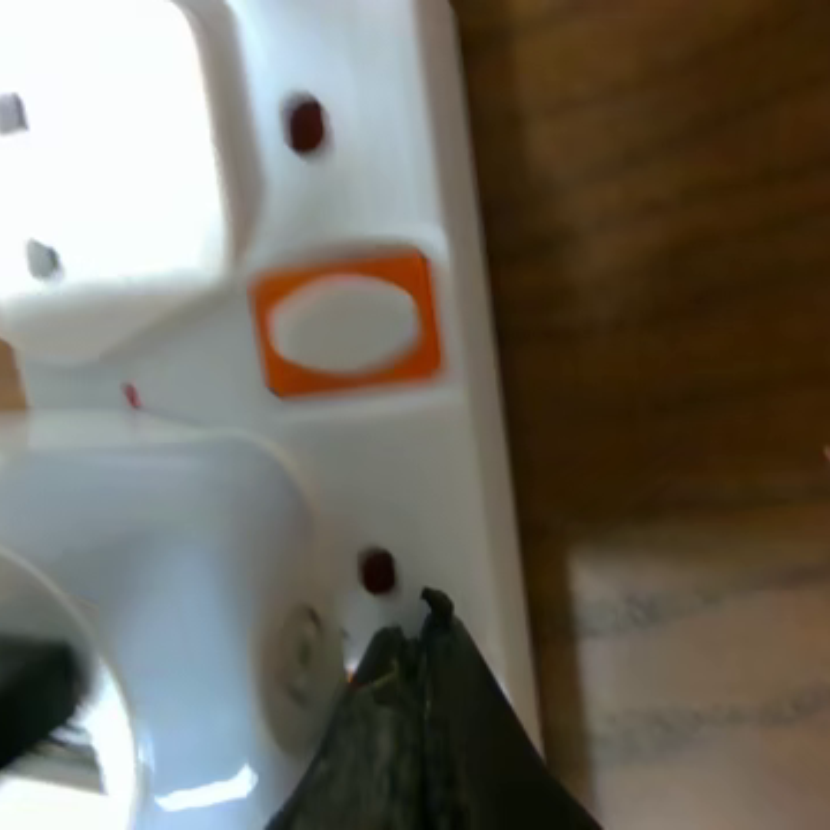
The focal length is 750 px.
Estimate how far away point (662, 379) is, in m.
0.100
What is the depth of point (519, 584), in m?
0.110
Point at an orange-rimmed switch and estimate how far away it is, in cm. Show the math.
Pixel: (344, 312)
Endpoints: (259, 339), (435, 311)
Apparent size = √((435 - 259)² + (339 - 311)²) = 178 px
Real size ≈ 2.2 cm
Depth = focal length × real size / apparent size = 750 × 2.2 / 178 = 9.3 cm
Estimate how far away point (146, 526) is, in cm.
7.1
